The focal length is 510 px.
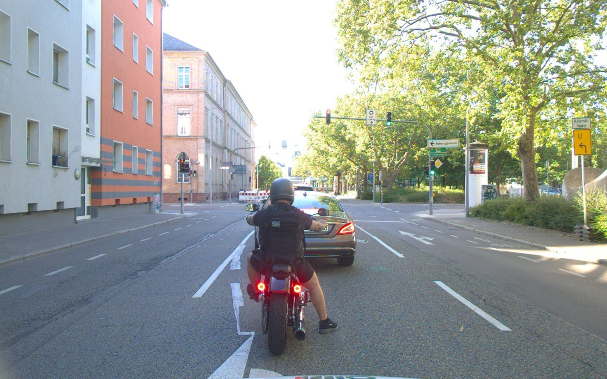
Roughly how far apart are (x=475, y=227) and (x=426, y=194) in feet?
107

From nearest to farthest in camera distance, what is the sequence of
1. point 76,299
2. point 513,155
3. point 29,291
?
point 76,299 → point 29,291 → point 513,155

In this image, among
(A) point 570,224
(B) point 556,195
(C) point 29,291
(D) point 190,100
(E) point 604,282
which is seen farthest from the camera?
(D) point 190,100

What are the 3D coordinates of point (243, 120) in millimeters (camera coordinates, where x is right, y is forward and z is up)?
(-10093, 79857, 9839)

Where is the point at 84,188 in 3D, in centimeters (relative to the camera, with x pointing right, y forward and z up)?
(-932, 2124, -9)

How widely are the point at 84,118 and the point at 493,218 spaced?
18112 millimetres

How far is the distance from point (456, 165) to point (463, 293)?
58.4m

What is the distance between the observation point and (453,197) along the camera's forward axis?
52.0m

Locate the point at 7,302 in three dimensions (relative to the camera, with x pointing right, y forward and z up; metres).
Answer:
(-4.22, 7.15, -1.55)

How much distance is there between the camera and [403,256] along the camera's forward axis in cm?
1162

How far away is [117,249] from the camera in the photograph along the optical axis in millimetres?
13264

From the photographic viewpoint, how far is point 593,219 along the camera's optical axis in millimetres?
15413

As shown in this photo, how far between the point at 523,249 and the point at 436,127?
38.1 meters

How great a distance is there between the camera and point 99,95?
2170cm

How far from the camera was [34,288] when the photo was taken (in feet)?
26.4

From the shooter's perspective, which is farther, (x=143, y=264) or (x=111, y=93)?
(x=111, y=93)

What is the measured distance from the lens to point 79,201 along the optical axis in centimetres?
1957

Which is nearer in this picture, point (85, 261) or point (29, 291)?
point (29, 291)

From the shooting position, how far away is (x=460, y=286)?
816 cm

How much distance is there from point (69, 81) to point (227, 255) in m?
11.1

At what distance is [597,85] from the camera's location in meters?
22.6

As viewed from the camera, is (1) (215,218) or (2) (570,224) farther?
(1) (215,218)

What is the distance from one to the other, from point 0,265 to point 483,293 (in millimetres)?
9360
